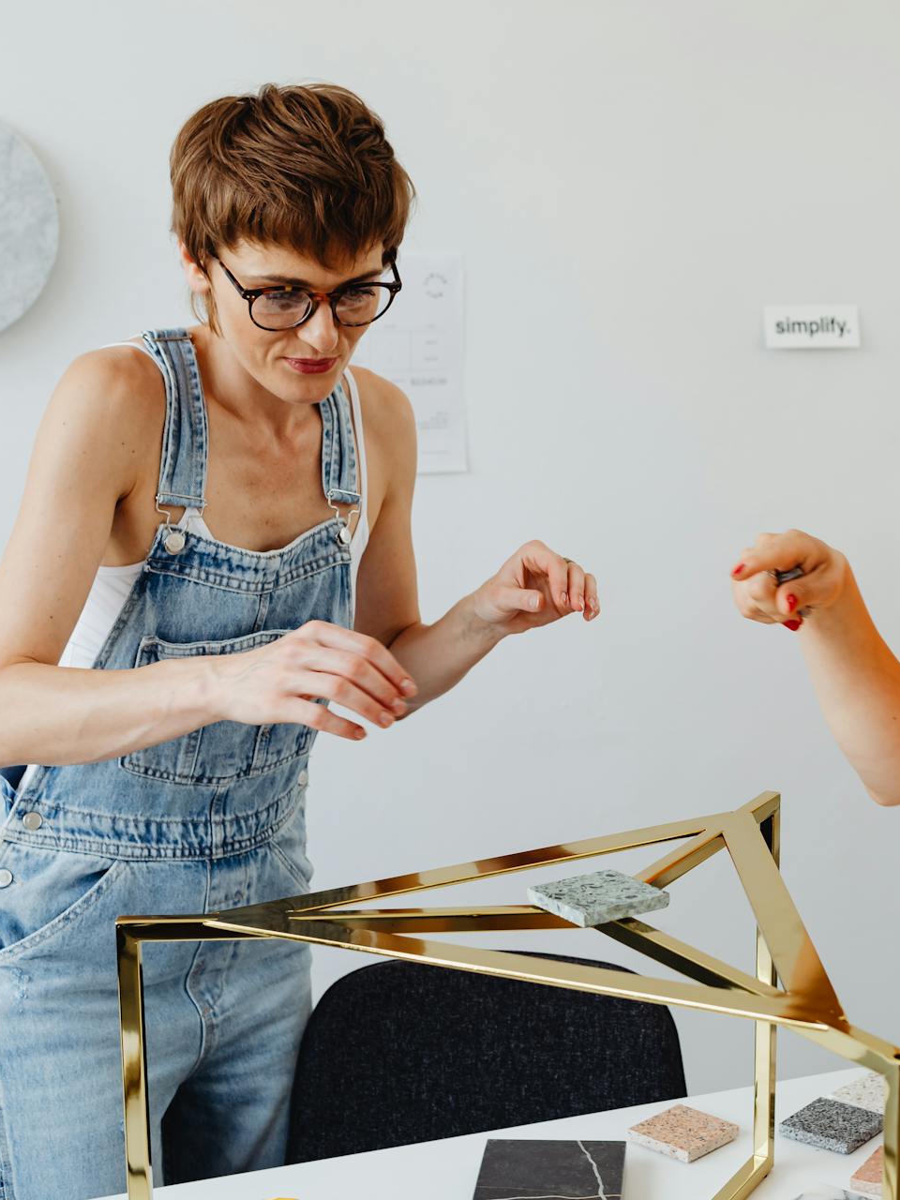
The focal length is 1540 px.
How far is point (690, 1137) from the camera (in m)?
1.443
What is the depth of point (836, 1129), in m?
1.452
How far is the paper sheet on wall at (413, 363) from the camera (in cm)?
266.6
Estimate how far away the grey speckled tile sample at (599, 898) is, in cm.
116.2
